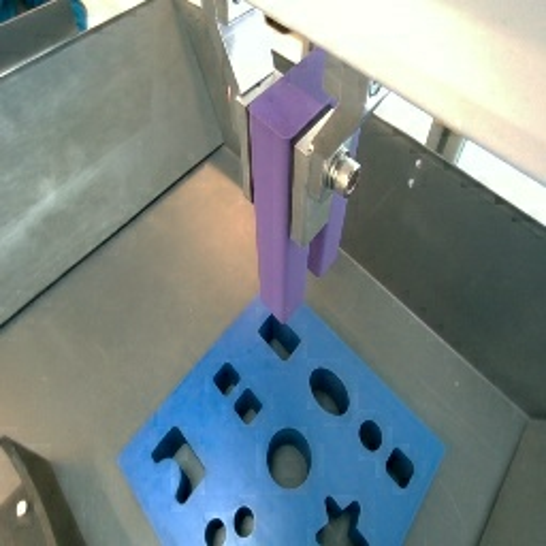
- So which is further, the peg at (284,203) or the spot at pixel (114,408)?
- The spot at pixel (114,408)
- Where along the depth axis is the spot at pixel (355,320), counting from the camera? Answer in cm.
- 43.9 centimetres
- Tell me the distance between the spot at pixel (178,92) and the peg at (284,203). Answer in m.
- 0.493 metres
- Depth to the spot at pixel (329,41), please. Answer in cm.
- 7.6 centimetres
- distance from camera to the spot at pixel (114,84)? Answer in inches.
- 19.6 inches
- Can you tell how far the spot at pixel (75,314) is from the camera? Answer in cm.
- 45.3 centimetres
